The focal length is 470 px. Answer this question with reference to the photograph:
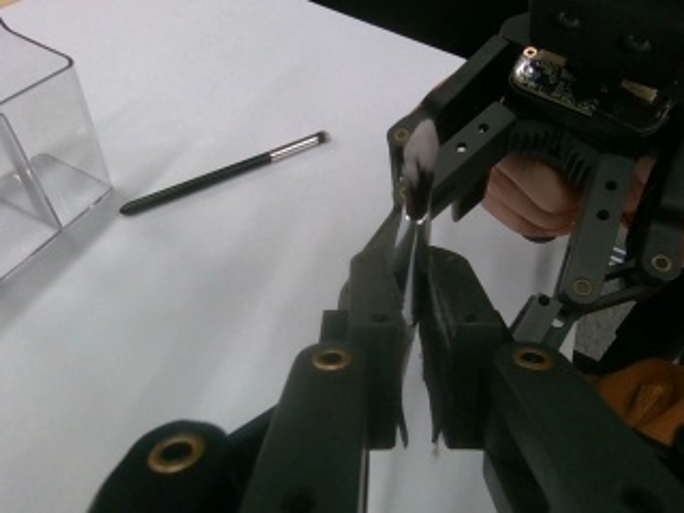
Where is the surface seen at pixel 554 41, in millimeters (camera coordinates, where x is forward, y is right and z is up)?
(128, 60, 61)

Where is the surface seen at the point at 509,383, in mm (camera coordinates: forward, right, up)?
(64, 23, -18)

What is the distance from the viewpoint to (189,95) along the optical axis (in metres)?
0.355

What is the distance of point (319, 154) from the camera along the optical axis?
33.8 centimetres

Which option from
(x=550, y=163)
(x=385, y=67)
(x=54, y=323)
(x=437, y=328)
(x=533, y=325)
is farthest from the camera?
(x=385, y=67)

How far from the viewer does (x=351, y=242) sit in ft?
0.968

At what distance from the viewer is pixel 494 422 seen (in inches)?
2.81

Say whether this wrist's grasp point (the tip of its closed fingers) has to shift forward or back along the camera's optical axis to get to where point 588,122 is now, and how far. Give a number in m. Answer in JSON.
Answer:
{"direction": "forward", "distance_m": 0.023}

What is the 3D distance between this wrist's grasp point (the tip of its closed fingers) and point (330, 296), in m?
0.158

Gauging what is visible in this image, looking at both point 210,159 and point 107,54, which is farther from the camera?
point 107,54

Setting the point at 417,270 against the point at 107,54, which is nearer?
the point at 417,270

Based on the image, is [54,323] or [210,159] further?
[210,159]

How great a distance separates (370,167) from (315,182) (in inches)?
1.79

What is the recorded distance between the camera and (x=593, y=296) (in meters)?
0.126

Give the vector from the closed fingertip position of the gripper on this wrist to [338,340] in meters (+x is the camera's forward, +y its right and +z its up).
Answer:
(-0.032, -0.015, -0.007)

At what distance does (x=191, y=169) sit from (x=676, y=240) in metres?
0.272

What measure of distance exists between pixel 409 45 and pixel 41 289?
0.376m

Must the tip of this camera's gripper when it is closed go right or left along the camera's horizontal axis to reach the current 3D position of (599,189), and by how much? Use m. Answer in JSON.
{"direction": "right", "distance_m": 0.061}

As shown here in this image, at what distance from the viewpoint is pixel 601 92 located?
0.133 m

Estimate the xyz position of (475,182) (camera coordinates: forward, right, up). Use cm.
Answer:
(15.8, 4.6, 2.5)

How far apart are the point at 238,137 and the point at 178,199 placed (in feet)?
0.232

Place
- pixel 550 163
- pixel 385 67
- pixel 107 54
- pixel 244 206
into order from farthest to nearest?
pixel 385 67, pixel 107 54, pixel 244 206, pixel 550 163

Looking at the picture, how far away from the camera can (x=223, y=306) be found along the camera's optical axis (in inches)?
10.01

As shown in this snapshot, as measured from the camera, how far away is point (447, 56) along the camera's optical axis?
45.0 centimetres

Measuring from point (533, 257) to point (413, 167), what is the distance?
250 millimetres

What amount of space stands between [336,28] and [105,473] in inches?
16.20

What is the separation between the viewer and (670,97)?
0.428ft
